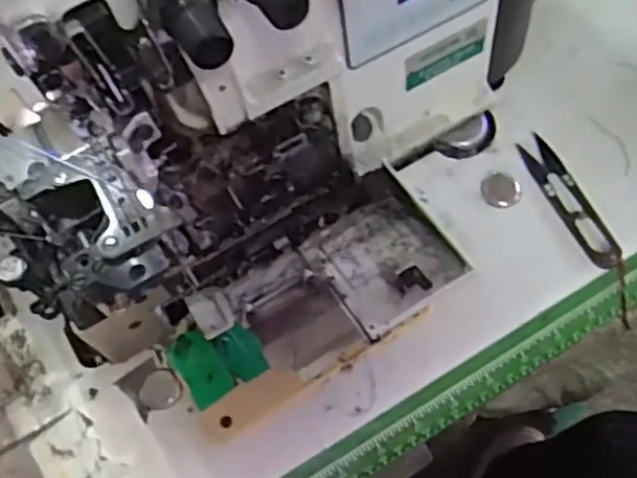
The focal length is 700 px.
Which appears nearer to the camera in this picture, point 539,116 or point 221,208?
point 221,208

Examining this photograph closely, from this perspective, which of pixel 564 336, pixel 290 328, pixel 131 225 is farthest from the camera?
pixel 564 336

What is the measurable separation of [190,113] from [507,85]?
0.792 ft

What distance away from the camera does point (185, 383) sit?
41.0cm

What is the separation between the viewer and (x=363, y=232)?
420 mm

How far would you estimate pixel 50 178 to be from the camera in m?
0.364

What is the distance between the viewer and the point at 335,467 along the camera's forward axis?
15.40 inches

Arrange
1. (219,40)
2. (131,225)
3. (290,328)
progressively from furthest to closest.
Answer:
(290,328) > (131,225) > (219,40)

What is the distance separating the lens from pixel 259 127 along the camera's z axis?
38.5cm

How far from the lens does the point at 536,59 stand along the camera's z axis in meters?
0.487

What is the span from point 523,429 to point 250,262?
30.85 inches

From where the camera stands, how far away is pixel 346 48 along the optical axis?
0.360m

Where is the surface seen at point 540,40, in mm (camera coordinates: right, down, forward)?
(156, -140, 492)

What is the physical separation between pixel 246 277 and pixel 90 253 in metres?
0.105

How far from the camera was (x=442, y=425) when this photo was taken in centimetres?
40.5

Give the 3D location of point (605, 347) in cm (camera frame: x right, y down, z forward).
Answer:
(29.8, 11.3, 70.2)

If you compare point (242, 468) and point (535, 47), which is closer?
point (242, 468)

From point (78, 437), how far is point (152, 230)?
144 millimetres

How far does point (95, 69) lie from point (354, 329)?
171 millimetres

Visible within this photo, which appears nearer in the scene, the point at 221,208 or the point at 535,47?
the point at 221,208

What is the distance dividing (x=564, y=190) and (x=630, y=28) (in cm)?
14.1

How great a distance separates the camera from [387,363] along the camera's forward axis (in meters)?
0.402

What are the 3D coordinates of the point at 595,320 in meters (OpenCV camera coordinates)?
(0.173, 0.051, 0.422)
